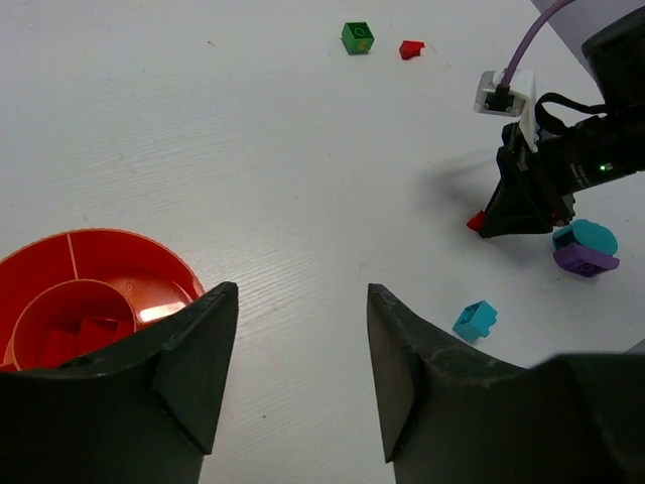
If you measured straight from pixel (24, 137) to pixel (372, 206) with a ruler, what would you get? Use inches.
13.9 inches.
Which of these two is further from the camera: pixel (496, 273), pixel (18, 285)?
Pixel (496, 273).
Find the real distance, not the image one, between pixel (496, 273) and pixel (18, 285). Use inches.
17.6 inches.
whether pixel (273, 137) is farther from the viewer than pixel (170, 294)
Yes.
